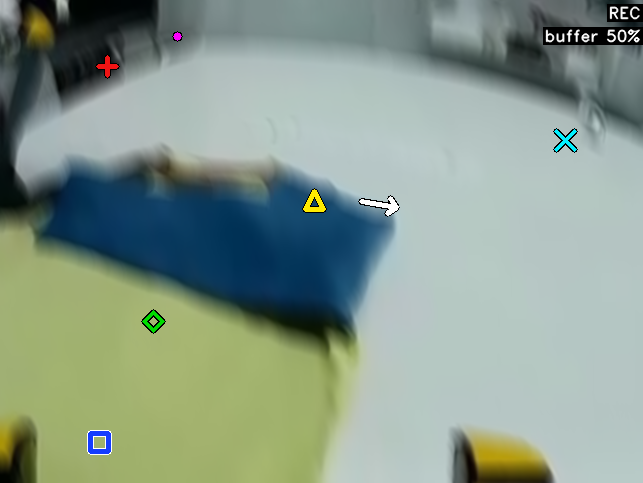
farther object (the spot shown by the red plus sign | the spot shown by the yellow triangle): spot shown by the red plus sign
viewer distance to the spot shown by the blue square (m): 0.16
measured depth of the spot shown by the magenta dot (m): 1.93
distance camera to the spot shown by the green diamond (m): 0.24
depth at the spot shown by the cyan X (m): 0.61
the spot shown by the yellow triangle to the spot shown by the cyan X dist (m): 0.55
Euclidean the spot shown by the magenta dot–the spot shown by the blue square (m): 2.29
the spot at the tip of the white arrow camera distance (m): 0.37
